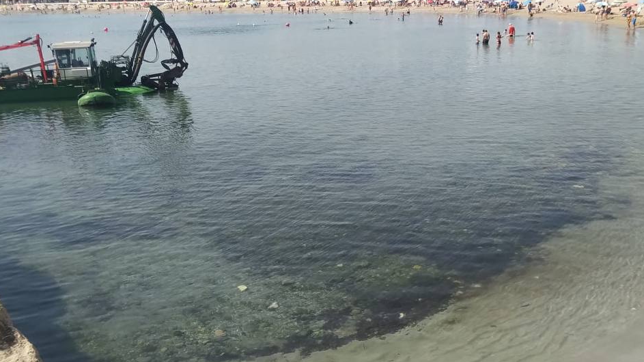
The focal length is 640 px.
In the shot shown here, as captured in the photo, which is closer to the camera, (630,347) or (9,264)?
(630,347)

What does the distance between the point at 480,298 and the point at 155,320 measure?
703cm

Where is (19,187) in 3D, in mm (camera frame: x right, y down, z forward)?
(-11088, 242, 23374)

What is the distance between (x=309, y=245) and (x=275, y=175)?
674cm

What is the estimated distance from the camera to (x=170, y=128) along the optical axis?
3343 centimetres

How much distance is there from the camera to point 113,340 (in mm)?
12692

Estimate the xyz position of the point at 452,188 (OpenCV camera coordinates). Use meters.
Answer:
(4.32, 0.24, 21.08)

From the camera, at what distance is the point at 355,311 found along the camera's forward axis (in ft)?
44.3

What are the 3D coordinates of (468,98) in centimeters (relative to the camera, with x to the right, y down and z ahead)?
(861, -482, 3739)

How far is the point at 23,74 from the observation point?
137 ft

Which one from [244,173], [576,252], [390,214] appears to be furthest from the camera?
[244,173]

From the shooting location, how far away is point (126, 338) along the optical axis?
41.8ft

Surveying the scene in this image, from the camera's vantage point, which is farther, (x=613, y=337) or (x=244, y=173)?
(x=244, y=173)

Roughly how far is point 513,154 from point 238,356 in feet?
53.7

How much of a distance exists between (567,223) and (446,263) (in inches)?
177

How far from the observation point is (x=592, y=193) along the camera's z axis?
20082 mm

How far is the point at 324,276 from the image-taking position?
1522 cm

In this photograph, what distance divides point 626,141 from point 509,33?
157ft

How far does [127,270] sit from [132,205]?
5.25 metres

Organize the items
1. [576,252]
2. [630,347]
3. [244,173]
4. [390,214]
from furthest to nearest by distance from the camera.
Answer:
[244,173]
[390,214]
[576,252]
[630,347]

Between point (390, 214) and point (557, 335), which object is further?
point (390, 214)

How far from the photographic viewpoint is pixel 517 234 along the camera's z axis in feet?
56.3

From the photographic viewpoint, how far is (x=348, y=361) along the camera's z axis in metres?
11.7
